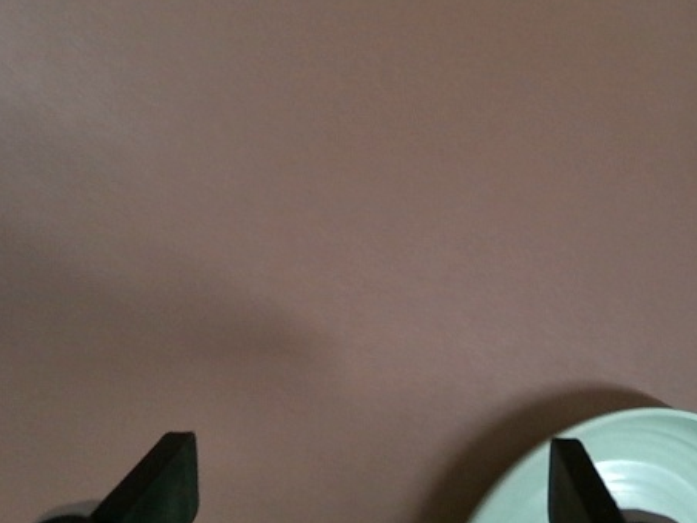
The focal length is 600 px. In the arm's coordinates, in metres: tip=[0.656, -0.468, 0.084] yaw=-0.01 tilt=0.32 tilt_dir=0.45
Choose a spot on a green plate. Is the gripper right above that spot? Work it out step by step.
Green plate: at (679, 465)
Where the gripper would land: (326, 399)
Offset right in the image ~ 0.166 m
Offset up in the image ~ -0.041 m
Image right, in the arm's axes = (cos(yaw), sin(yaw)) = (cos(-0.01), sin(-0.01)) = (1.000, -0.010)
Image up, in the arm's axes = (-sin(yaw), cos(yaw)) = (0.010, 1.000)
Move = offset right * image right + offset up * image up = 0.166 * (1.000, -0.010) + (-0.041) * (0.010, 1.000) = (0.166, -0.043) m
Target = tip + move = (0.656, -0.468) + (0.166, -0.043) = (0.822, -0.511) m
Length of the move = sqrt(0.166**2 + (-0.043)**2) = 0.171 m
Lined up (within 0.02 m)? 0.171 >= 0.02, so no
